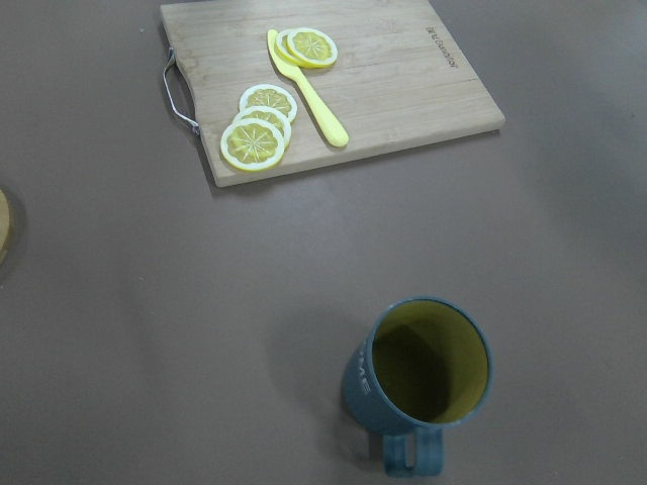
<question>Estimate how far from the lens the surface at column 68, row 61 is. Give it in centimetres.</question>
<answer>48.0 cm</answer>
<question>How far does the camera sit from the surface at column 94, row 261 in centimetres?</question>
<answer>38.8 cm</answer>
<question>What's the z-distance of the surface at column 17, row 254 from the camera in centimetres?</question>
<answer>38.0 cm</answer>
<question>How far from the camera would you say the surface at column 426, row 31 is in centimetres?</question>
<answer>57.3 cm</answer>
